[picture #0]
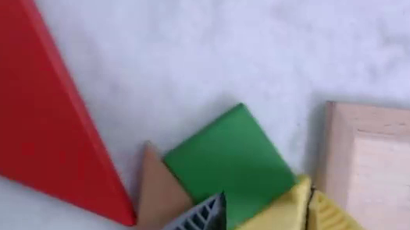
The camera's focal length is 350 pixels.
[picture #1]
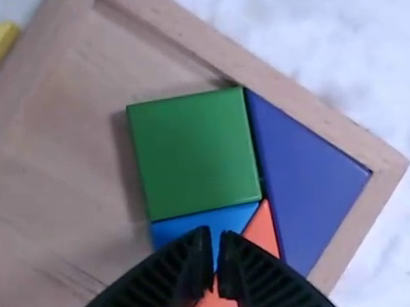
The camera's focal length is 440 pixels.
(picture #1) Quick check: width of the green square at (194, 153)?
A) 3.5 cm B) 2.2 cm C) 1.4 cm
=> A) 3.5 cm
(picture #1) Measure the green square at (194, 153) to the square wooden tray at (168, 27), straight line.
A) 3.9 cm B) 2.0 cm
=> A) 3.9 cm
